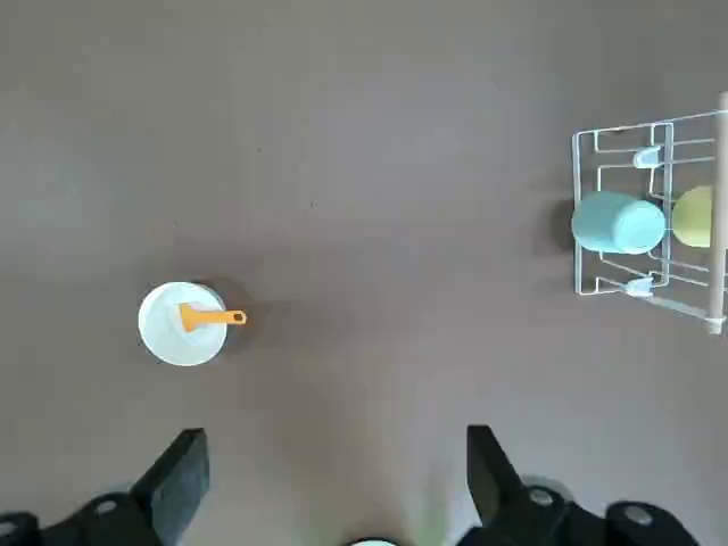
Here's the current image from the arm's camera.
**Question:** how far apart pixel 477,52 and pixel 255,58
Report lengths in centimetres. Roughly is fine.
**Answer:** around 29 centimetres

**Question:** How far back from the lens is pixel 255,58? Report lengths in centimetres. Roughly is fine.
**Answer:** around 57 centimetres

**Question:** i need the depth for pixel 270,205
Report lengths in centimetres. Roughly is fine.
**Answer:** around 61 centimetres

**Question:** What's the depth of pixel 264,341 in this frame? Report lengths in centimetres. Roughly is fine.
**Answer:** around 65 centimetres

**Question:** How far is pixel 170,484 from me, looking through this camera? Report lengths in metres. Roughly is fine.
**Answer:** around 0.11 metres

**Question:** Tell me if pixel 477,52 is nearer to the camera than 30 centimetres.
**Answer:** no

